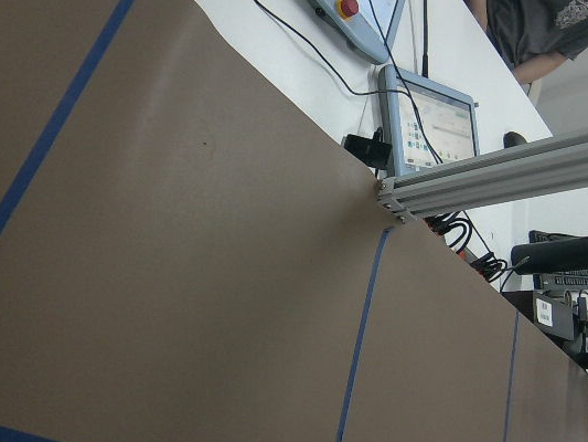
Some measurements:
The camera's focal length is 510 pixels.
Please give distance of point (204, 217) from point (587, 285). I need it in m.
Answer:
Straight line: 1.271 m.
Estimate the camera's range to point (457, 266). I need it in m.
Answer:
Its depth is about 0.792 m.
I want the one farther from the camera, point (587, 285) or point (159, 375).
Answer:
Point (587, 285), by depth.
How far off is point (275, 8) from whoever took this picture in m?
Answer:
I'd estimate 0.751 m.
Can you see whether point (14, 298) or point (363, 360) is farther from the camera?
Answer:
My answer is point (363, 360).
